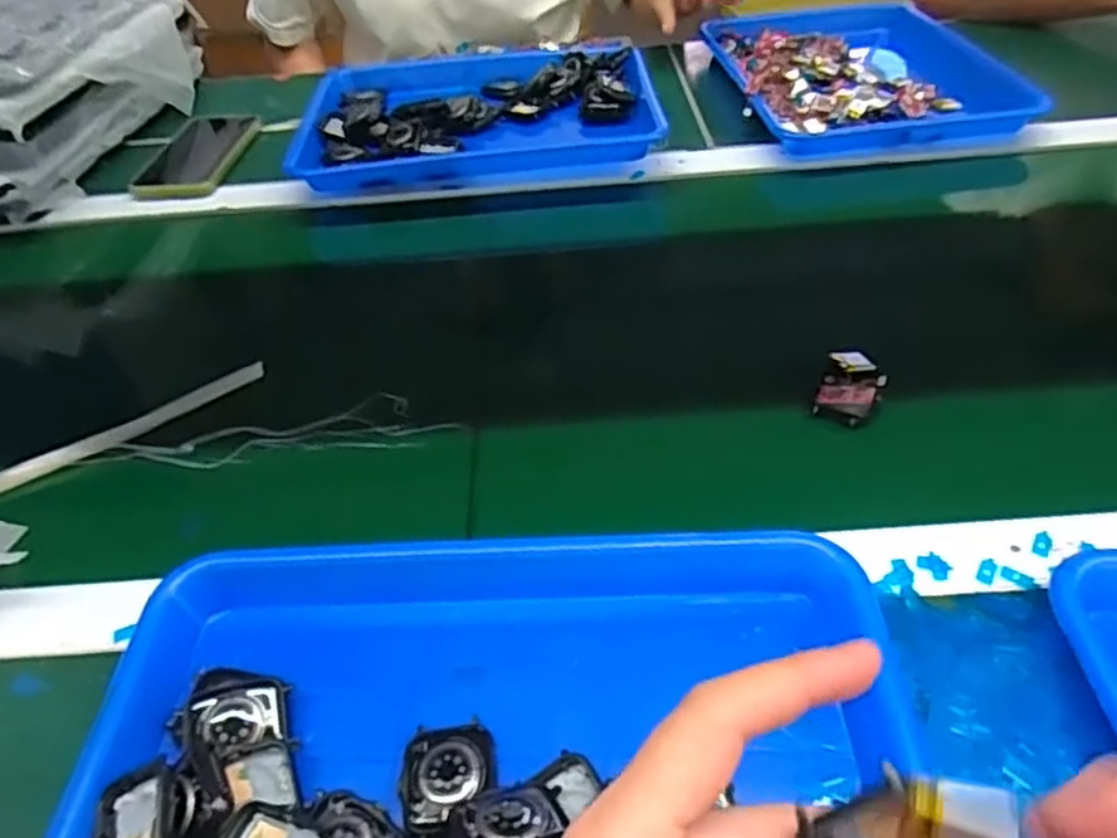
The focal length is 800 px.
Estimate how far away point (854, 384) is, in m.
0.47
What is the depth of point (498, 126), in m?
0.76
